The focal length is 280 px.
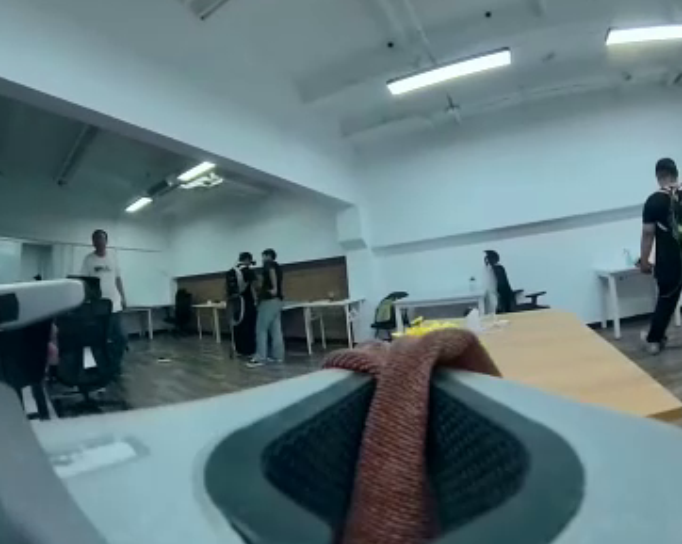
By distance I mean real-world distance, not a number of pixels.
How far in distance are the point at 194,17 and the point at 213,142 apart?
1.155 metres

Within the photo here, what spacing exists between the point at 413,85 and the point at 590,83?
90.19 inches

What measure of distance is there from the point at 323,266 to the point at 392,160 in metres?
1.970

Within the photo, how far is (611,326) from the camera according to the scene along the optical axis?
251.9 centimetres

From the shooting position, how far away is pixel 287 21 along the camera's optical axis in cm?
209.0

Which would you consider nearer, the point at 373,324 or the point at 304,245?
the point at 373,324

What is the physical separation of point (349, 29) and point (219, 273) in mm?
5131

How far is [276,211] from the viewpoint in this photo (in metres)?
5.105

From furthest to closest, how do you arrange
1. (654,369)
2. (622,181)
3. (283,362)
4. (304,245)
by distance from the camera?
(304,245) > (283,362) > (622,181) > (654,369)

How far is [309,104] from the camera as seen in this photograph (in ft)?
10.143

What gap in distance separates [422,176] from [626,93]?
9.917 ft

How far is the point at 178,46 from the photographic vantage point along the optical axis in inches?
70.40

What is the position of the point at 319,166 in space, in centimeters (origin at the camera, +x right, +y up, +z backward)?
(-29.6, 127.6, -336.7)

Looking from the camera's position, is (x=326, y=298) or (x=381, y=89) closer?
(x=381, y=89)

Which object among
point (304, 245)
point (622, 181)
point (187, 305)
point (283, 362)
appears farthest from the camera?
point (187, 305)

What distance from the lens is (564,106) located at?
2.462 meters

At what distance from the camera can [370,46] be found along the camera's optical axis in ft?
7.838

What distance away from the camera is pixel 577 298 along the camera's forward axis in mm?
2737

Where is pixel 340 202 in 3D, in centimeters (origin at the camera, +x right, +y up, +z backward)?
(-3.0, 95.0, -386.3)

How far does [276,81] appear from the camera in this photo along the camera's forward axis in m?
2.712

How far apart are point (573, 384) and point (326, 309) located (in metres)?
4.095

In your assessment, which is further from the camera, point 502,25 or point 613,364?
point 502,25

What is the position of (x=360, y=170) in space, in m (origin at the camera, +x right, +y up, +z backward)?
(0.266, 1.529, -4.122)
